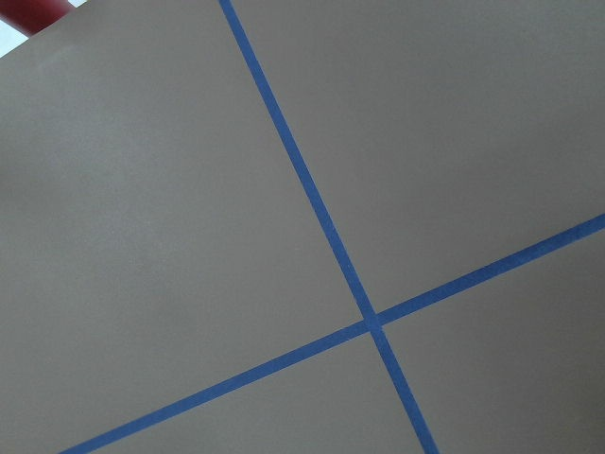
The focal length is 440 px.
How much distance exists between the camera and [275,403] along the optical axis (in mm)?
359

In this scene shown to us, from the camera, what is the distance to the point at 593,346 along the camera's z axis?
313 mm

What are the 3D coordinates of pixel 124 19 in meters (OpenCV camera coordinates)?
(-0.173, -0.204, 0.425)

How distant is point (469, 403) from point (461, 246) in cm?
11.7

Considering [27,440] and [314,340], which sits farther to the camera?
[27,440]

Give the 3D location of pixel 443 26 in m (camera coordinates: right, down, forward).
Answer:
(0.115, -0.166, 0.358)

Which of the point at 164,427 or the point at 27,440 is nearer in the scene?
the point at 164,427

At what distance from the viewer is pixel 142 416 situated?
38.3cm

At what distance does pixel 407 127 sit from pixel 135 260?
0.265 metres

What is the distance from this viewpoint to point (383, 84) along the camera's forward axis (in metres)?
0.364

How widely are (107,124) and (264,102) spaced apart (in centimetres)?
15.6

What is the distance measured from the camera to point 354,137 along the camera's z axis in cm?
36.5

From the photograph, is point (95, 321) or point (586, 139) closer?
point (586, 139)

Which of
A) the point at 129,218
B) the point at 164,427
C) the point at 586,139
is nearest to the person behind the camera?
the point at 586,139

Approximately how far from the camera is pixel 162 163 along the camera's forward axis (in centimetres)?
40.2

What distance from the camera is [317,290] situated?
0.360 metres

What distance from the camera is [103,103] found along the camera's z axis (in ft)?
1.383

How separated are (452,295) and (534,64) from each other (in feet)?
0.624

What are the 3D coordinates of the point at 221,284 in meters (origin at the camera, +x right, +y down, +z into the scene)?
(-0.070, 0.047, 0.378)

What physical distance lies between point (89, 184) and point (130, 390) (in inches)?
7.59

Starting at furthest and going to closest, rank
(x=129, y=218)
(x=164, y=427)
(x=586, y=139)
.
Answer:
(x=129, y=218), (x=164, y=427), (x=586, y=139)

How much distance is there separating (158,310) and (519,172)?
31.9 cm

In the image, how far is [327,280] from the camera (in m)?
0.359
